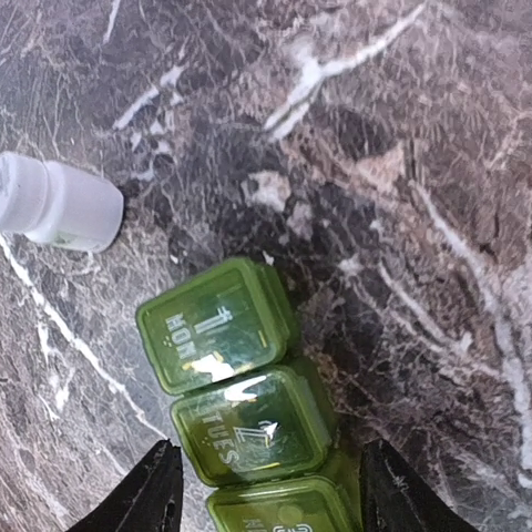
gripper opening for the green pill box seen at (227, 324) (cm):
2.7
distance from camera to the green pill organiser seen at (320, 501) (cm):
8.0
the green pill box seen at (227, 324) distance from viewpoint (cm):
9.2
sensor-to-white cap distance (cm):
9.5
